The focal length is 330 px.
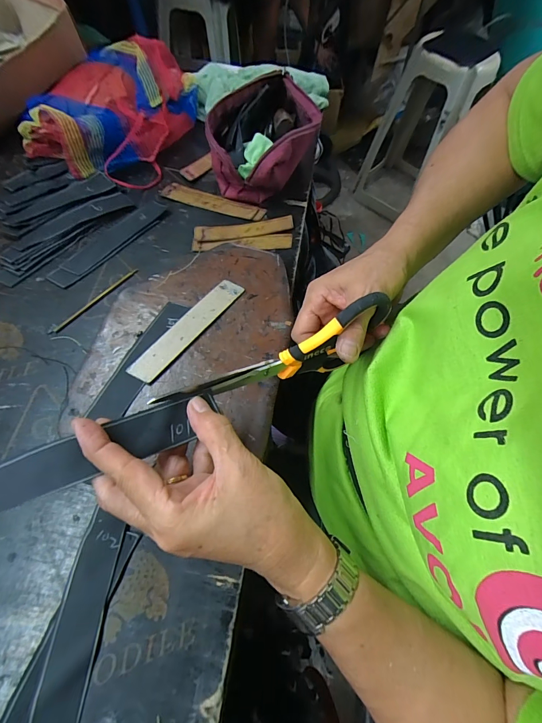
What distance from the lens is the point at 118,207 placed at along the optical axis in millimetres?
406

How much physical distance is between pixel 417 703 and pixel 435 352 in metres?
0.209

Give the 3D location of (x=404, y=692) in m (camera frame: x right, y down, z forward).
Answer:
(0.078, 0.195, 0.196)

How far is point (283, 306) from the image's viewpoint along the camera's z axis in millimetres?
335

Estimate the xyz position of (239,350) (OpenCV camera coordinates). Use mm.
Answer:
(-29, -10, 311)

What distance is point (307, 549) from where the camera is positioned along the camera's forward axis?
19.6cm

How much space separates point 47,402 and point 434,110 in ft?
5.824

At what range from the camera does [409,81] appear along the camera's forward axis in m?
1.101

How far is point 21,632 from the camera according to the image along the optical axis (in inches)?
8.74

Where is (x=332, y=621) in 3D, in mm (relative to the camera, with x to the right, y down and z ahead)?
(35, 151, 193)

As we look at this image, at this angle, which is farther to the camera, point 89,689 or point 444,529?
point 89,689

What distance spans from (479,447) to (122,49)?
27.67 inches

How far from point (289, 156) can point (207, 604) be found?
0.456 meters

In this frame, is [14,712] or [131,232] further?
[131,232]

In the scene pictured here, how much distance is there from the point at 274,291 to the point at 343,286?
0.302ft

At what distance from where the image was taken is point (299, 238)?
0.409 metres

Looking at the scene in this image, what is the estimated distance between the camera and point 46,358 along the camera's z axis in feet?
1.042

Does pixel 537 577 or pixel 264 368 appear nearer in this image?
pixel 537 577

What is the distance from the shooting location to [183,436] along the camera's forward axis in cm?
22.4

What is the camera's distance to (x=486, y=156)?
285mm

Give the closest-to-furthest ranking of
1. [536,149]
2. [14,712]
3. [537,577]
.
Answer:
[537,577] → [14,712] → [536,149]

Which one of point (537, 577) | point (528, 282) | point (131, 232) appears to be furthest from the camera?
point (131, 232)

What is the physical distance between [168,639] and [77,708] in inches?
2.39
